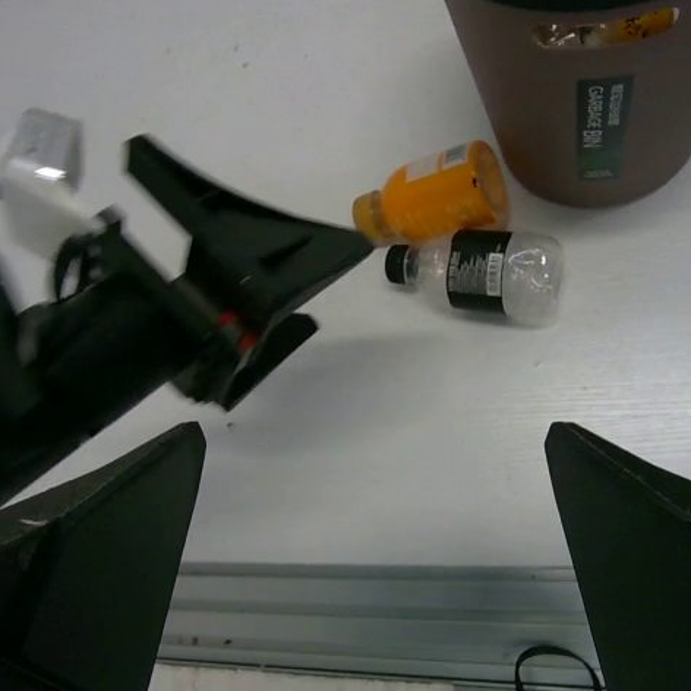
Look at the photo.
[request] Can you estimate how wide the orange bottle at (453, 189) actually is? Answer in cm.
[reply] Approximately 6 cm.
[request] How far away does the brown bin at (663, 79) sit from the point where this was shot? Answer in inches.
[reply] Approximately 11 in.
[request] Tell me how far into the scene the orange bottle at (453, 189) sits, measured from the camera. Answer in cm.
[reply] Approximately 42 cm.
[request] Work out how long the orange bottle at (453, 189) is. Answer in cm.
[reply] Approximately 12 cm.
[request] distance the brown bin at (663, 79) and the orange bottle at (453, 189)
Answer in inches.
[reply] Approximately 6 in.
